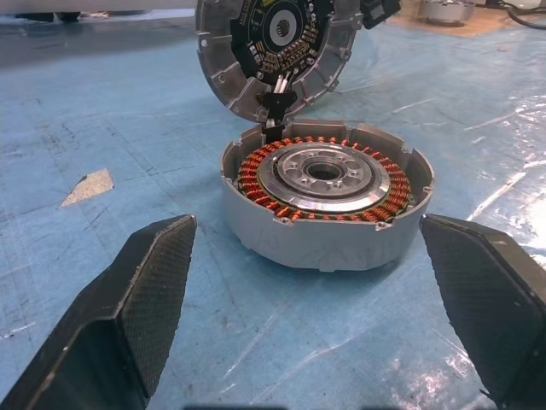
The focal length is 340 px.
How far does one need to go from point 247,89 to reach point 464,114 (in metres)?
0.21

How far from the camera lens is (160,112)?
0.27 m

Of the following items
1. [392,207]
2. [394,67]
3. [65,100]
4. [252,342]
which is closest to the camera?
[252,342]

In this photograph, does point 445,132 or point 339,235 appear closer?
point 339,235

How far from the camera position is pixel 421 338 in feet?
0.40

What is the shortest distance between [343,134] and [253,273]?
9.6 centimetres

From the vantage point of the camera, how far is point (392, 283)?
140 mm

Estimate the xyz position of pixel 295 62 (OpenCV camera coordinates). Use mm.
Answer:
(12, -80, 186)

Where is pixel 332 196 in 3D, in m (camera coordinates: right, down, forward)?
(0.025, -0.004, 0.141)

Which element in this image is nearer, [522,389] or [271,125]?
[522,389]

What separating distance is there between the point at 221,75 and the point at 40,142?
0.15 metres

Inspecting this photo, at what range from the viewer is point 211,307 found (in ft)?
0.42

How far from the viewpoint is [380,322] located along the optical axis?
0.12m

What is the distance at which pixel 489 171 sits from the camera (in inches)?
8.43

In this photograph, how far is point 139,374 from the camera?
66 mm

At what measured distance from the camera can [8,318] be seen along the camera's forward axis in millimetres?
122

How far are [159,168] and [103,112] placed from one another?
108 millimetres

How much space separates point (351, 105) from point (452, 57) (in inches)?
9.78

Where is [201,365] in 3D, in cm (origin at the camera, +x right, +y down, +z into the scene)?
(-2.4, 5.2, 11.1)

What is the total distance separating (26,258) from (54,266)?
0.051 feet

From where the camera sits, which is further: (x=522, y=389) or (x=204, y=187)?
(x=204, y=187)

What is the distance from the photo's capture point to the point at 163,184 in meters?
0.19

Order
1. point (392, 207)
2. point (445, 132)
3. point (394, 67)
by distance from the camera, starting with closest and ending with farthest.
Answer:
point (392, 207), point (445, 132), point (394, 67)
